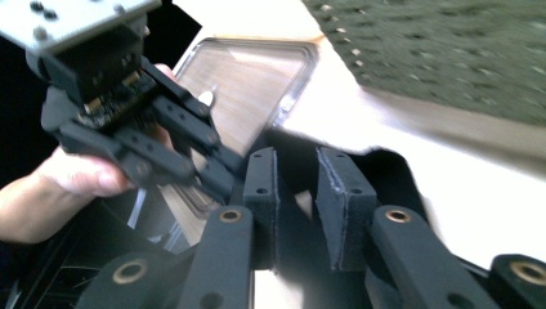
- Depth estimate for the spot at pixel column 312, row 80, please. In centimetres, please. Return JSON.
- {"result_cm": 25.7}
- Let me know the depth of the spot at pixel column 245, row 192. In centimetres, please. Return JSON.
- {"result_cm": 7.3}
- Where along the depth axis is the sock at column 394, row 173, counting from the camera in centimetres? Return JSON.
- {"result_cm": 17.0}
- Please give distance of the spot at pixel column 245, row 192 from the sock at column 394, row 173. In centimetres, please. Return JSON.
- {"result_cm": 12.7}
